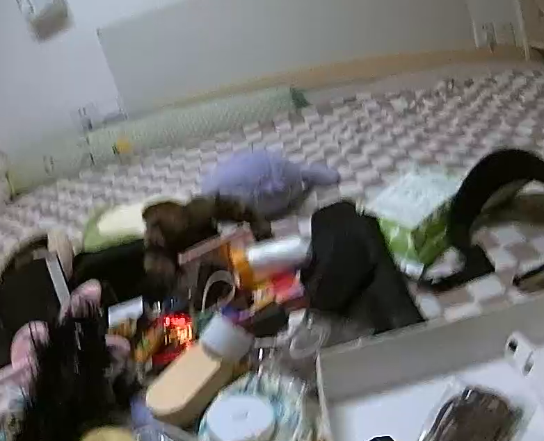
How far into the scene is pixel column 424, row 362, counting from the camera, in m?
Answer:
0.313
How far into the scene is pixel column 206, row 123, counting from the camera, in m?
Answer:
1.153
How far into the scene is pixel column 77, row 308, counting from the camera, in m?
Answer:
0.370
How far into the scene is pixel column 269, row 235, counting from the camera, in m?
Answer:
0.500
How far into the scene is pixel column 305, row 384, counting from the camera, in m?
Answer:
0.308
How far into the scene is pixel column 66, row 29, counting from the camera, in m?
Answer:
1.106
